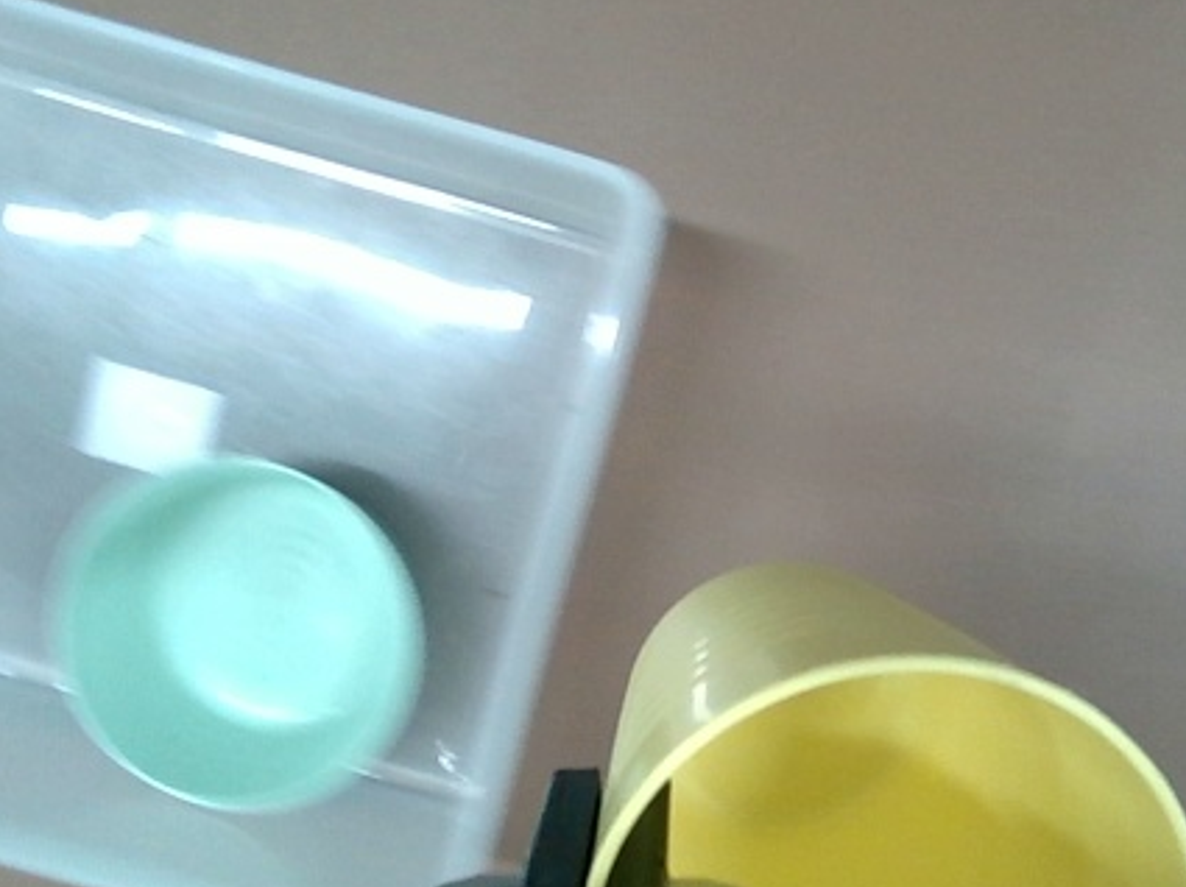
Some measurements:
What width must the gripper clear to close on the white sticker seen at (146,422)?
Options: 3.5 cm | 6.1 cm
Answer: 3.5 cm
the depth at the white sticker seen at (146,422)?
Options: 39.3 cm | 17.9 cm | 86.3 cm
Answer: 39.3 cm
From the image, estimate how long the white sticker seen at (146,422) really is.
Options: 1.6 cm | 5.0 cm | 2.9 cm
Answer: 5.0 cm
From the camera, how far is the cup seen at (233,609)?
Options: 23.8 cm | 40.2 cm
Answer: 40.2 cm
